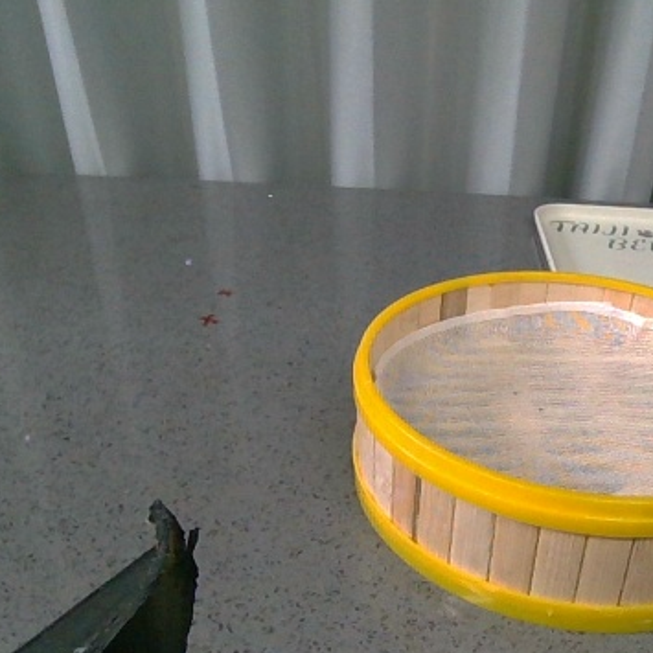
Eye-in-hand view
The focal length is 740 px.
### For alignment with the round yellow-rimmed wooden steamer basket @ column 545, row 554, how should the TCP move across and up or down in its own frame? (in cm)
Right 3.7 cm; down 12.0 cm.

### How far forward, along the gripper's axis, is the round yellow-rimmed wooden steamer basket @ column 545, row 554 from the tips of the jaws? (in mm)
Roughly 139 mm.

